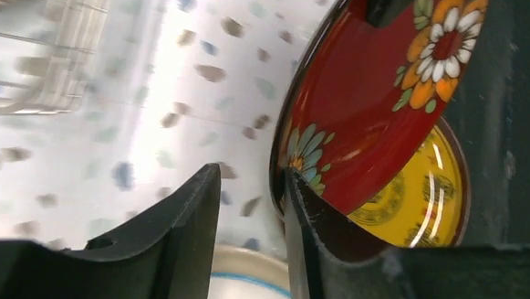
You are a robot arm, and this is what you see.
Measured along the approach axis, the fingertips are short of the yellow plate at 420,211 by 4.0 cm.
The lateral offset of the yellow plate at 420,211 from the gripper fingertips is 12.0 cm right.
